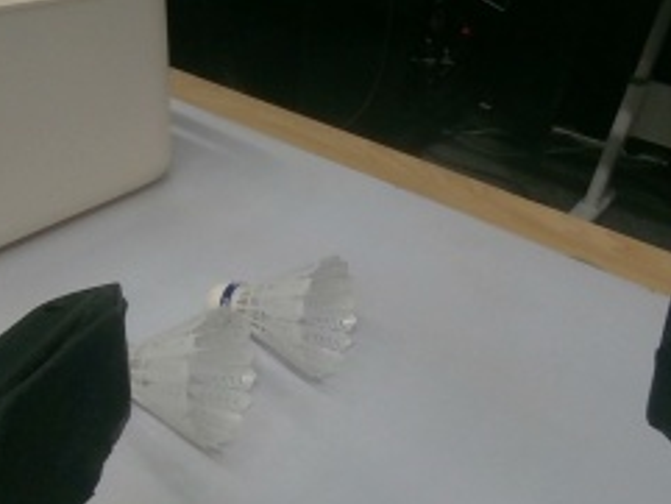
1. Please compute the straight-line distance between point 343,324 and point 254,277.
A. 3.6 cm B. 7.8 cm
B
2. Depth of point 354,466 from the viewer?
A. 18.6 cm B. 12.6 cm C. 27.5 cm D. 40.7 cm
C
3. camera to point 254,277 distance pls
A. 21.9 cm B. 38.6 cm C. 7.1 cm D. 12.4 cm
B
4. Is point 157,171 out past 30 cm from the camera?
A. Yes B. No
A
